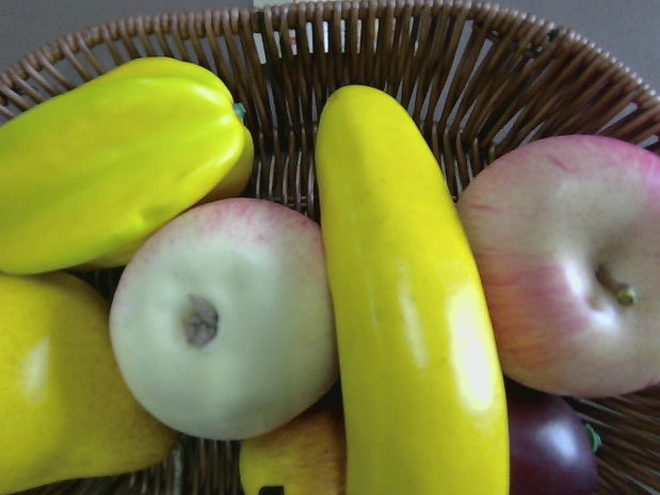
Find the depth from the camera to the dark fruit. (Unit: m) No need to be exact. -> 0.16 meters
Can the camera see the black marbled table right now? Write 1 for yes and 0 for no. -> 0
